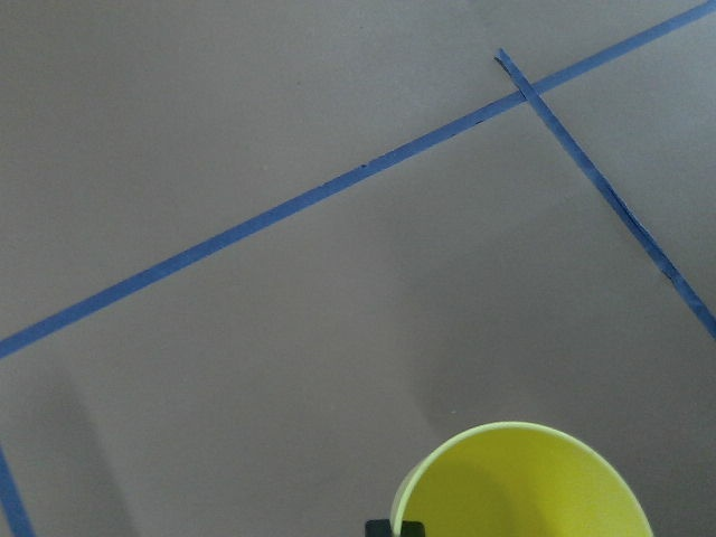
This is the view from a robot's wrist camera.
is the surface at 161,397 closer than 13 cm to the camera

no

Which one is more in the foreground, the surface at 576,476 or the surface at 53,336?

surface at 576,476

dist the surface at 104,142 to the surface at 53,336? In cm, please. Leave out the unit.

12.8

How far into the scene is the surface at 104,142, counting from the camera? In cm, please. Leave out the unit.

33.8

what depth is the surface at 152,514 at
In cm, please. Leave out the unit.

27.1

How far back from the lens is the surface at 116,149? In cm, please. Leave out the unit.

33.7

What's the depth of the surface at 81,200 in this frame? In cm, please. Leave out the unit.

32.4

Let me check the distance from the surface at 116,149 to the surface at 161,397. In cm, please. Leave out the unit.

16.4

